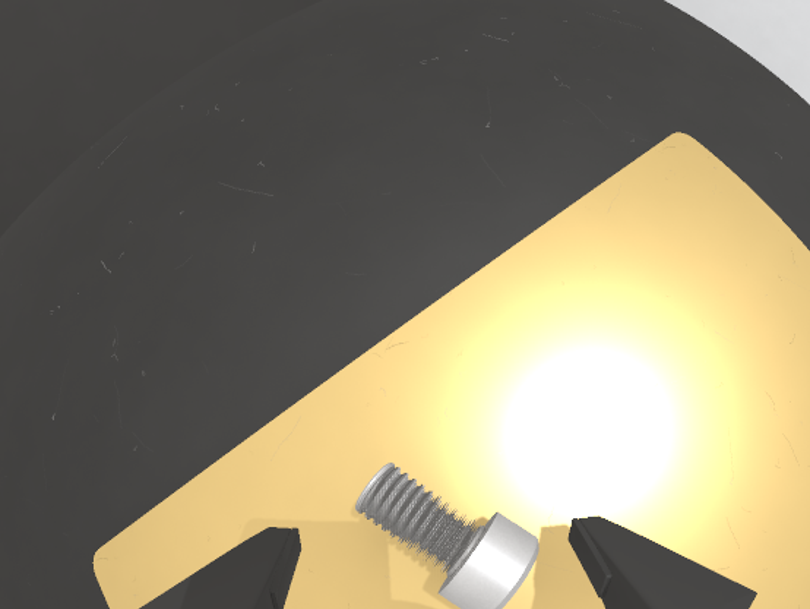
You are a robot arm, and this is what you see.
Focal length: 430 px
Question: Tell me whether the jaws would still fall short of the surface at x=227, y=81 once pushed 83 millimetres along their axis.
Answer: yep

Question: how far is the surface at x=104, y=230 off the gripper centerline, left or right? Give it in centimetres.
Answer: 20.5 centimetres to the left

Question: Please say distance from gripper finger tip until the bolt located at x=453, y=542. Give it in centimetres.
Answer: 0.6 centimetres

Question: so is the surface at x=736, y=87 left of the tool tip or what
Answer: nope

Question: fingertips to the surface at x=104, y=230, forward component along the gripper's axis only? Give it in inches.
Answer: 5.6 inches

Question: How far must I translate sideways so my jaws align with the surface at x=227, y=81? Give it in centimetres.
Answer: 14.0 centimetres to the left

